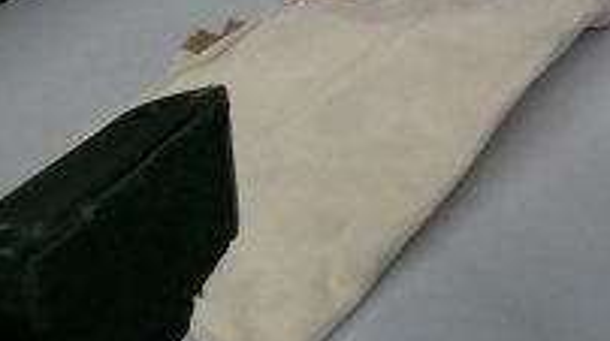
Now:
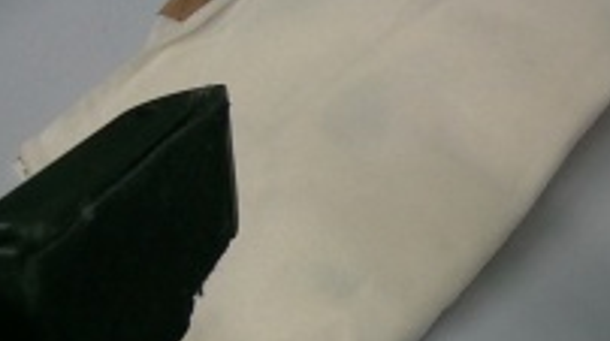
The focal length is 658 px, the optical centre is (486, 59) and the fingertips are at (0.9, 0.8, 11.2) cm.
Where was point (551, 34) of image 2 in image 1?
[484, 50]
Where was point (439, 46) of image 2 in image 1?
[402, 63]
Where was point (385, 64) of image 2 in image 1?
[361, 77]
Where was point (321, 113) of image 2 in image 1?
[313, 113]
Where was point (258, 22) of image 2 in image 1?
[260, 52]
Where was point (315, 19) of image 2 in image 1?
[306, 49]
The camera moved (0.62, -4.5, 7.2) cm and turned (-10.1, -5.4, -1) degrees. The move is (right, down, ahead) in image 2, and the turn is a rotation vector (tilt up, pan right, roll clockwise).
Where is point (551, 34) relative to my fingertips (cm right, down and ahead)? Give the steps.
Same point in image 1: (484, 50)
Lens distortion: small
Corrected for the turn = (484, 50) rotated by (10.1, 5.4, 1) degrees = (548, -67)
Shift in y = -67 - 34 = -101 px
Pixels from centre = -67 - 59 = -126 px
Depth = (focal length * move down - pixels from centre * move ahead) / shift = (658 * (-4.5) - (-126) * 7.2) / (-101) = (-2961 - (-907.2)) / (-101) = -2053.8 / (-101) = 20.3 cm
Right of the camera = (x - centre x) * depth / focal length = (551 - 486) * 20.3 / 658 = 2.0 cm
Down from the camera = (y - centre y) * depth / focal length = (34 - 59) * 20.3 / 658 = -0.8 cm
From the fingertips = (right, down, depth) - fingertips = (2.0, -0.8, 20.3) - (0.9, 0.8, 11.2) = (1.1, -1.6, 9.1) cm
Would closing now pinch that exact spot? no
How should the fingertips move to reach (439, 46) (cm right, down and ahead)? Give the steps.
Same point in image 1: (402, 63)
Lens distortion: small
Corrected for the turn = (402, 63) rotated by (10.1, 5.4, 1) degrees = (465, -55)
Shift in y = -55 - 46 = -101 px
Pixels from centre = -55 - 59 = -114 px
Depth = (focal length * move down - pixels from centre * move ahead) / shift = (658 * (-4.5) - (-114) * 7.2) / (-101) = (-2961 - (-820.8)) / (-101) = -2140.2 / (-101) = 21.2 cm
Right of the camera = (x - centre x) * depth / focal length = (439 - 486) * 21.2 / 658 = -1.5 cm
Down from the camera = (y - centre y) * depth / focal length = (46 - 59) * 21.2 / 658 = -0.4 cm
From the fingertips = (right, down, depth) - fingertips = (-1.5, -0.4, 21.2) - (0.9, 0.8, 11.2) = (-2.4, -1.2, 10.0) cm
Would closing now pinch that exact spot? no
